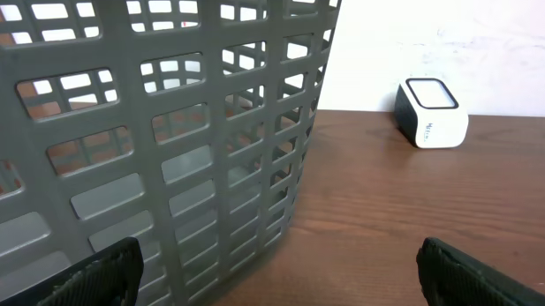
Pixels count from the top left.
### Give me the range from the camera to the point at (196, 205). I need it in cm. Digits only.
15.9

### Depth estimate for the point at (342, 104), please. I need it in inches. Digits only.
23.6

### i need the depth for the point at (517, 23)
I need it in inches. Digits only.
19.7

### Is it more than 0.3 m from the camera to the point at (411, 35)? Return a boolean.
true

